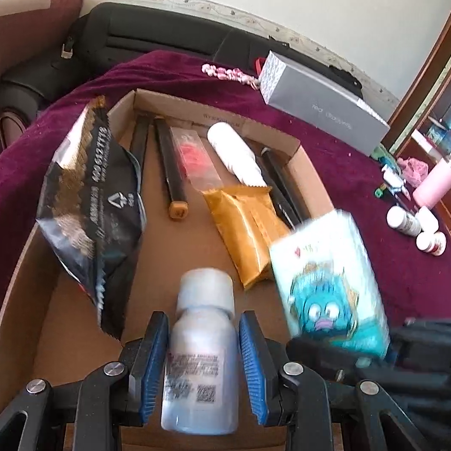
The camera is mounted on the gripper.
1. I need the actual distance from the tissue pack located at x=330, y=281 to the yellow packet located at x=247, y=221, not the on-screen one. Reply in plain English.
Around 0.067 m.
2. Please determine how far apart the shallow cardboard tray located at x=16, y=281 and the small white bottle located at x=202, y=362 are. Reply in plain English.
It's about 0.085 m.
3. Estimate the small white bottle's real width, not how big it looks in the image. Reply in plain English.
Best guess: 0.030 m.
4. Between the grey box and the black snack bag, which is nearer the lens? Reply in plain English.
The black snack bag, it seems.
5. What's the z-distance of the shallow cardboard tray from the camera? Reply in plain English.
Approximately 0.091 m.
